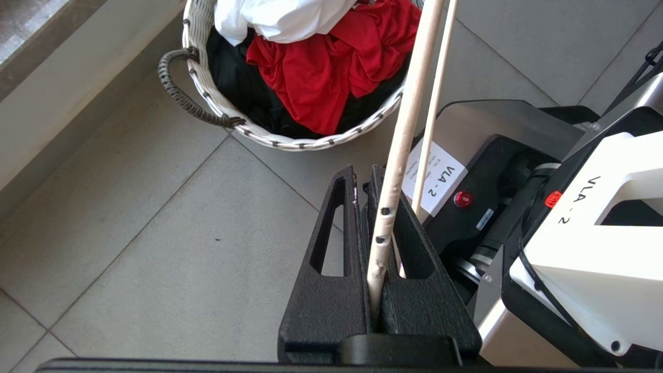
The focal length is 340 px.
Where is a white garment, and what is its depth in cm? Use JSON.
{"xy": [286, 19], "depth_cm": 42.6}
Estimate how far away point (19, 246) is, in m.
0.752
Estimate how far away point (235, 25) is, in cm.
44.3
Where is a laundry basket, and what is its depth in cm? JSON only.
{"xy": [226, 117], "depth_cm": 46.6}
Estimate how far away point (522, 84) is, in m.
0.845
